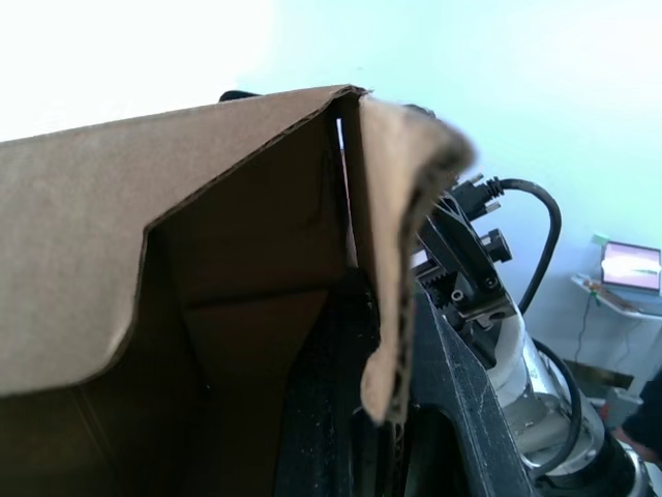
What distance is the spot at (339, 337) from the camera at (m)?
0.071
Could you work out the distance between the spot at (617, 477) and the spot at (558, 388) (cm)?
7.8
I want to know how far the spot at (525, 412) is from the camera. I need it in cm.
22.7
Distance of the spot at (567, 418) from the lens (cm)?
23.6
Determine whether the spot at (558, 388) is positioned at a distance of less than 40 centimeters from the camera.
Yes.
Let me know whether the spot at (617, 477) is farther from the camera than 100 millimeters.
Yes.
